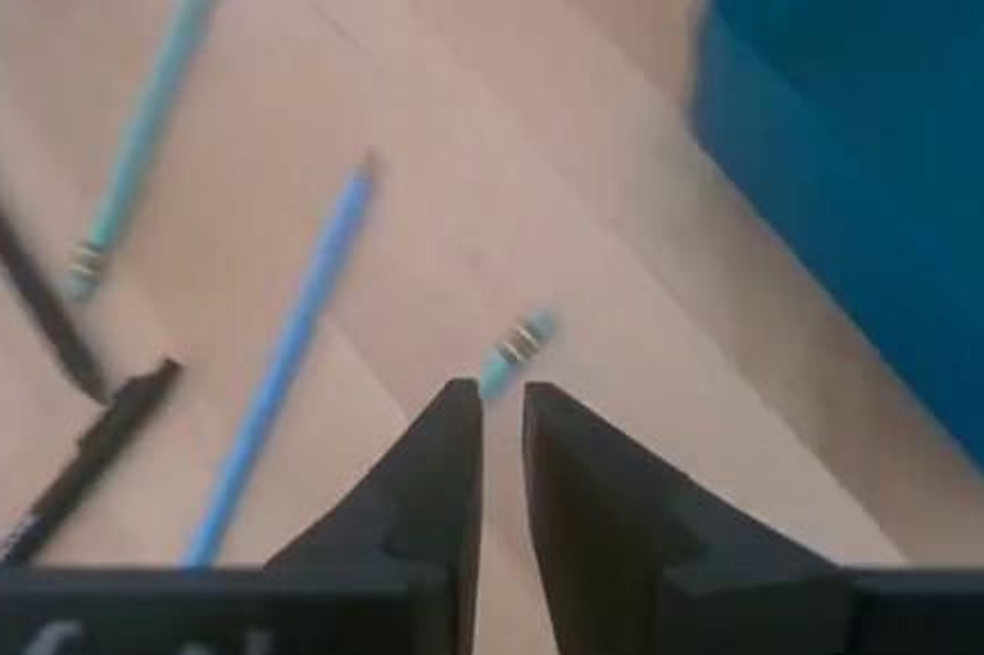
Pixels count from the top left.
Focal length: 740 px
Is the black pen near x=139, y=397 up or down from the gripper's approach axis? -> down
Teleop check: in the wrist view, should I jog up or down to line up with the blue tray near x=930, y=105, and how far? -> 29 mm up
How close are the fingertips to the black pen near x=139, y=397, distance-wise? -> 175 mm
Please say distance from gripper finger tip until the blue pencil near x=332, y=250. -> 159 mm
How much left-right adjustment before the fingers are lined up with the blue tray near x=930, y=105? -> 156 mm right
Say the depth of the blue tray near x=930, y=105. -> 251 mm
